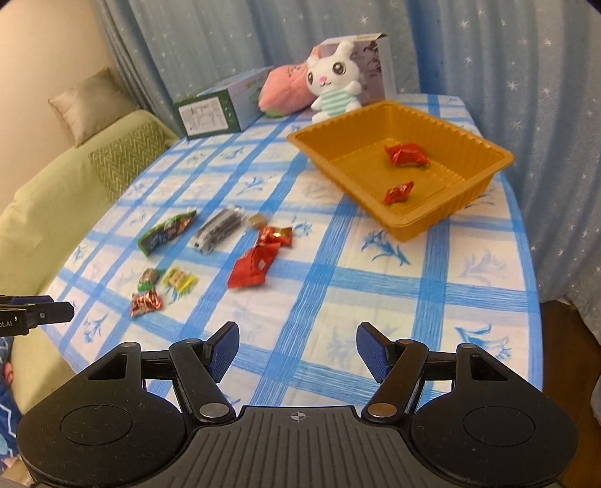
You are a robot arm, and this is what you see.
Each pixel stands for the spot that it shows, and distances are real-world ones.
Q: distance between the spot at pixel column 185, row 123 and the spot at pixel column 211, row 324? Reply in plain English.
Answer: From the spot at pixel column 185, row 123 to the spot at pixel column 211, row 324 it is 663 mm.
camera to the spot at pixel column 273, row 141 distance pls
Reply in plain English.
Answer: The depth of the spot at pixel column 273, row 141 is 599 mm.
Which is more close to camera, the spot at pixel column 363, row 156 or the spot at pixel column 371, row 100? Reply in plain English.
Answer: In the comparison between the spot at pixel column 363, row 156 and the spot at pixel column 371, row 100, the closer to the camera is the spot at pixel column 363, row 156.
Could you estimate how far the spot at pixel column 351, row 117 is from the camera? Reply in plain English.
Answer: The scene depth at the spot at pixel column 351, row 117 is 453 mm.
